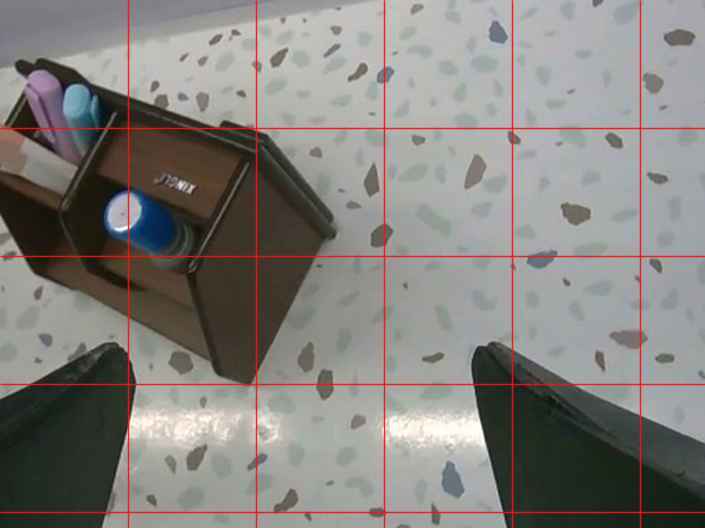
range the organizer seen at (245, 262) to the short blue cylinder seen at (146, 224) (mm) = 67
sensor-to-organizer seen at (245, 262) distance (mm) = 389
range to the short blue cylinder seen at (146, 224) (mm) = 346
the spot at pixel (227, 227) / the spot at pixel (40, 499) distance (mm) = 267
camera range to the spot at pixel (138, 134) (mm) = 390
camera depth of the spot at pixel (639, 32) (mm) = 479
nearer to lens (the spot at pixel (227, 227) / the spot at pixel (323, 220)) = spot at pixel (227, 227)
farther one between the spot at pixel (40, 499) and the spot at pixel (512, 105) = spot at pixel (512, 105)
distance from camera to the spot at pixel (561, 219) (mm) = 447
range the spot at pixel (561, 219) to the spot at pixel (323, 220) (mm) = 160
